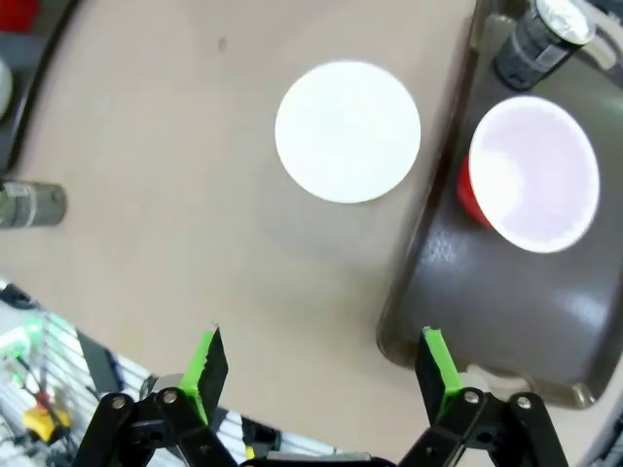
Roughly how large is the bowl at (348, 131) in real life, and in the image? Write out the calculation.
Physical size ≈ 11.3 cm
Edge pixels: (274, 131), (421, 131)
Size in the image = 421 - 274 = 147 px
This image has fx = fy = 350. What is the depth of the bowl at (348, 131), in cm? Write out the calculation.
Distance from the camera = focal length · physical size / size in the image = 350 · 11.3 / 147 = 26.9 cm
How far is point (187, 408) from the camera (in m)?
0.08
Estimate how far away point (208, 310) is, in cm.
33.3
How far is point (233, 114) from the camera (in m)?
0.32
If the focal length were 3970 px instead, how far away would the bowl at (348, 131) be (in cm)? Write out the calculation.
Distance from the camera = focal length · physical size / size in the image = 3970 · 11.3 / 147 = 305.2 cm
